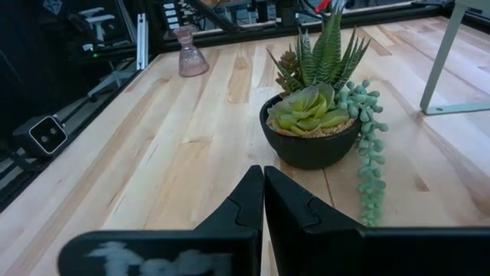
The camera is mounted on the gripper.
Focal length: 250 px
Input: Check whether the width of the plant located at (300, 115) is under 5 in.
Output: Yes
